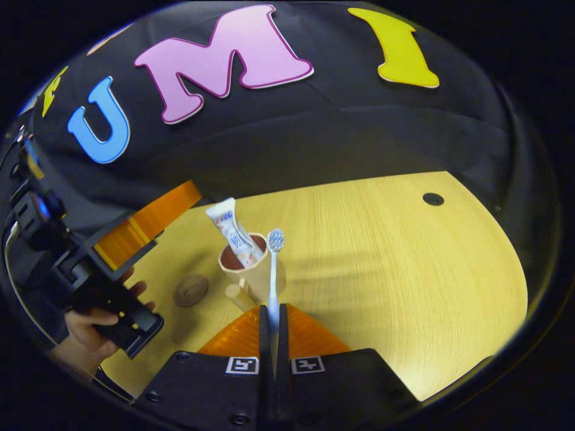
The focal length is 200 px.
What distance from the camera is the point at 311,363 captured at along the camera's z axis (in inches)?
2.34

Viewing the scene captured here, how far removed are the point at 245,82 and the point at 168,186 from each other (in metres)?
0.442

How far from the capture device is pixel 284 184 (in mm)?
535

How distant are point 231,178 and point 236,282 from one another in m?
0.370

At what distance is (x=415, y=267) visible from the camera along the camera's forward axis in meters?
0.246

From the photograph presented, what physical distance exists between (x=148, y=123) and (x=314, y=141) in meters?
0.432

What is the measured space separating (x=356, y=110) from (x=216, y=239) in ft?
1.586

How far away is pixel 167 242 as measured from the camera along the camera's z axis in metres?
0.517

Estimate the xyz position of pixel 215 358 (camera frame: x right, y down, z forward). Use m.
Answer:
(-0.030, 0.072, 0.058)

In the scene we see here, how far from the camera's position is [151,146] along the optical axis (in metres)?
0.406

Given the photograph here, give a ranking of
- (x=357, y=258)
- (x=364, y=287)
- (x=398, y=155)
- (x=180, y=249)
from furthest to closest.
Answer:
(x=180, y=249), (x=398, y=155), (x=357, y=258), (x=364, y=287)

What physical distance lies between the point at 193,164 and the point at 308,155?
314 mm

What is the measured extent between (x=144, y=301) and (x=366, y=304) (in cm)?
47.1

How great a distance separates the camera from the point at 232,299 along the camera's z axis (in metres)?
0.201

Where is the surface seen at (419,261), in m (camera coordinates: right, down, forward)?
(0.219, 0.082, 0.252)

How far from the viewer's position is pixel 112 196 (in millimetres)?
505

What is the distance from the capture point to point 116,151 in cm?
38.4

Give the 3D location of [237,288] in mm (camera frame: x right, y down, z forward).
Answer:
(-58, 99, 209)

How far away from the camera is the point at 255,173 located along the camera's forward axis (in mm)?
503

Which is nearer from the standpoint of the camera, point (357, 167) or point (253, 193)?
point (357, 167)

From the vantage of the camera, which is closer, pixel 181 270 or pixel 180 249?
pixel 181 270

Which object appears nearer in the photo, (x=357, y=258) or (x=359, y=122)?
(x=357, y=258)

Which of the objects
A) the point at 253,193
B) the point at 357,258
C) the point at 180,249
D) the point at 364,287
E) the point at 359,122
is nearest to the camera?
the point at 364,287
